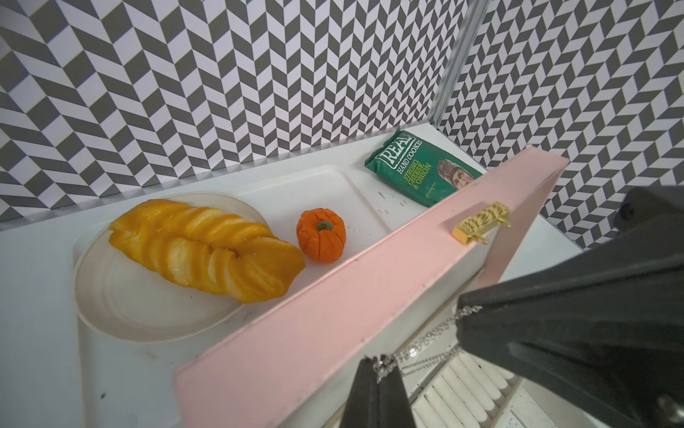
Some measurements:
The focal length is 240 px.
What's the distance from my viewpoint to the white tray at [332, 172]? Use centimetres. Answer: Approx. 48.1cm.
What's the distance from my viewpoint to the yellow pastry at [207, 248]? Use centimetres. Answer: Approx. 27.4cm.
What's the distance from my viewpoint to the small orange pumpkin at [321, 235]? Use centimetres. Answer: Approx. 32.9cm.
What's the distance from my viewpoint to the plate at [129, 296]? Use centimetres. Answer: Approx. 27.8cm.
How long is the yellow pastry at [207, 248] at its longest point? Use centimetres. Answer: Approx. 23.6cm.
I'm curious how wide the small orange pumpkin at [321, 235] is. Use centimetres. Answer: Approx. 6.8cm.
